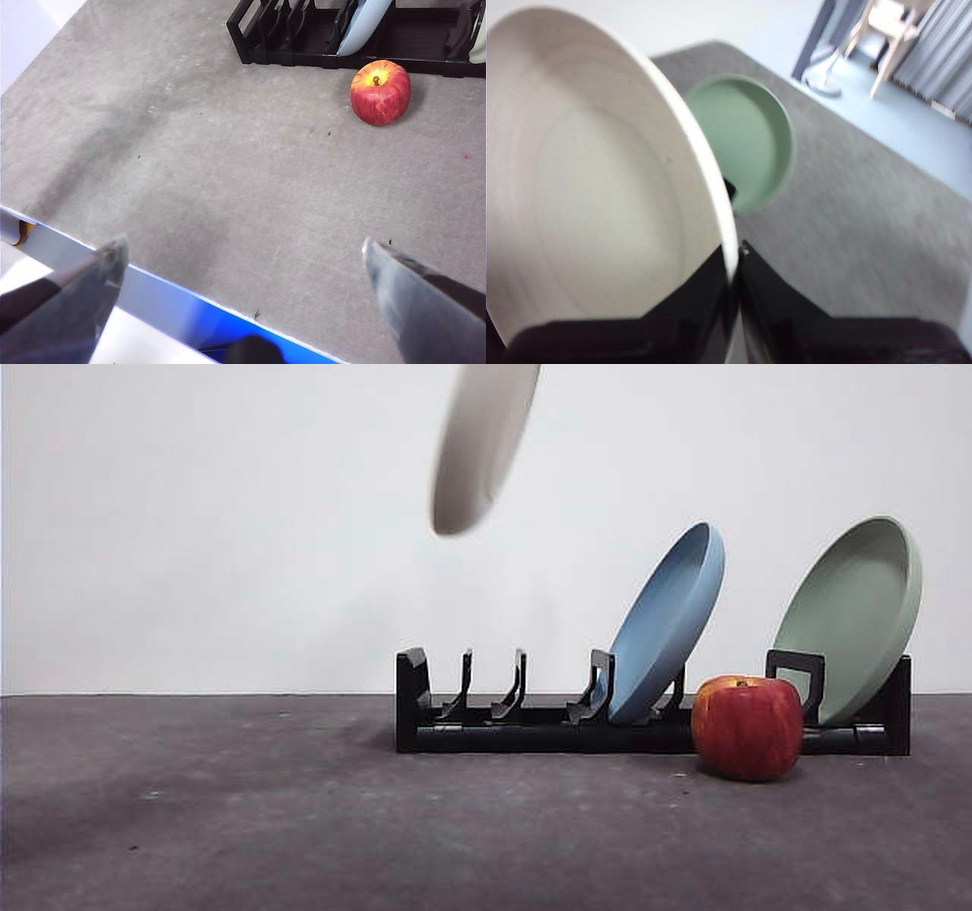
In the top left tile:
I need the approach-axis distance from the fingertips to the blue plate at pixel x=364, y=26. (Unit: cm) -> 32.0 cm
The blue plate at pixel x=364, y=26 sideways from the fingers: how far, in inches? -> right by 5.3 in
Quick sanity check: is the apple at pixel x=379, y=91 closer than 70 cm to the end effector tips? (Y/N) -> Y
